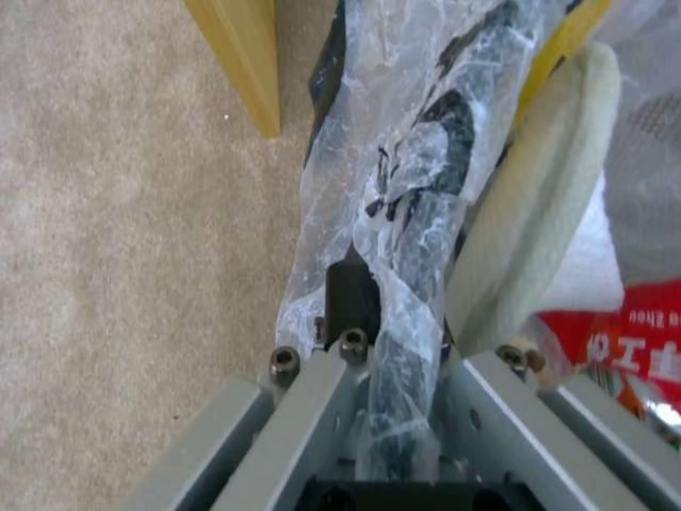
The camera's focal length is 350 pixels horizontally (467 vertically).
Input: Between the surface at (505, 440) and the surface at (141, 445), which is nearer the lens?
Output: Looks like the surface at (505, 440).
Input: In the actual world, the surface at (505, 440) is how far from the surface at (137, 309)? I need it in centimeters.
Output: 52.9 cm or so.
Input: I'd like the distance from the camera to the surface at (108, 199). I need it in centimeters.
Output: Maybe 52.9 cm.
Input: I want to know how far the surface at (137, 309) is from the camera. I need it in centimeters.
Output: Around 49.2 cm.
Input: What's the depth of the surface at (17, 436) in this frame? I need it in centimeters.
Output: The depth is 48.9 cm.
Input: Depth estimate for the surface at (279, 72), please. I need it in centimeters.
Output: I'd say 51.2 cm.
Input: depth from camera for the surface at (309, 57)
I need it in centimeters.
Output: It's roughly 50.5 cm from the lens.
